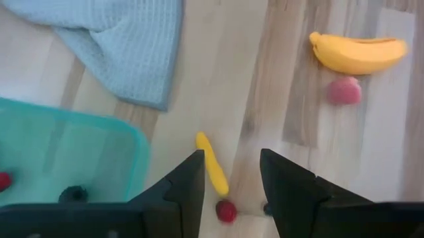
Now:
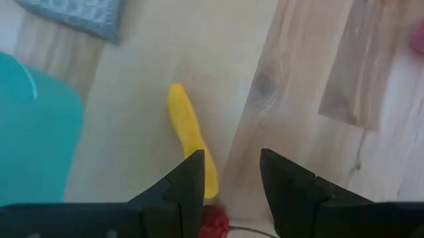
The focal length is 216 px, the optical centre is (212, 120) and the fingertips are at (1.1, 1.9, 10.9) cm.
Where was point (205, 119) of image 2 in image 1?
[217, 149]
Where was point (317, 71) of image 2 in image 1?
[277, 116]
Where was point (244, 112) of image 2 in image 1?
[239, 143]
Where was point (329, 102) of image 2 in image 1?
[287, 133]
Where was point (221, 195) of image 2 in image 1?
[230, 193]
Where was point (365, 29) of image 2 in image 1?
[301, 91]
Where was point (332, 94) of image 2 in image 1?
[287, 129]
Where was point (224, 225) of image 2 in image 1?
[234, 215]
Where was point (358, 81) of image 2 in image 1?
[301, 120]
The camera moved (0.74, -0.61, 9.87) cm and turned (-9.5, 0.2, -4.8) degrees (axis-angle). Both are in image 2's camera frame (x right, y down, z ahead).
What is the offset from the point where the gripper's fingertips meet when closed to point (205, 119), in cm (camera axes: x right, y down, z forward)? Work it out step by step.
Same point in image 1: (217, 149)
Lens distortion: small
Without the rotation = (217, 149) rotated by (9.5, -0.2, 4.8) degrees = (215, 113)
Parallax in x = 215 - 205 = 10 px
Pixels from centre = 215 - 212 = 3 px
Depth = (focal length * move right - pixels from centre * move ahead) / parallax = (216 * 0.74 - 3 * 9.87) / 10 = (159.84 - 29.61) / 10 = 130.23 / 10 = 13.0 cm
Right of the camera = (x - centre x) * depth / focal length = (205 - 212) * 13.0 / 216 = -0.4 cm
Down from the camera = (y - centre y) * depth / focal length = (119 - 120) * 13.0 / 216 = -0.1 cm
Offset = (right, down, depth) - fingertips = (-0.4, -0.1, 13.0) - (1.1, 1.9, 10.9) = (-1.5, -2.0, 2.1) cm
Would the fingertips close on that exact spot? no
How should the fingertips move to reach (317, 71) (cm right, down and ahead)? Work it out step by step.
Same point in image 1: (277, 116)
Lens distortion: small
Without the rotation = (277, 116) rotated by (9.5, -0.2, 4.8) degrees = (279, 85)
Parallax in x = 279 - 317 = -38 px
Pixels from centre = 279 - 212 = 67 px
Depth = (focal length * move right - pixels from centre * move ahead) / parallax = (216 * 0.74 - 67 * 9.87) / (-38) = (159.84 - 661.29) / (-38) = -501.45 / (-38) = 13.2 cm
Right of the camera = (x - centre x) * depth / focal length = (317 - 212) * 13.2 / 216 = 6.4 cm
Down from the camera = (y - centre y) * depth / focal length = (71 - 120) * 13.2 / 216 = -3.0 cm
Offset = (right, down, depth) - fingertips = (6.4, -3.0, 13.2) - (1.1, 1.9, 10.9) = (5.3, -4.9, 2.3) cm
Would the fingertips close on that exact spot? no
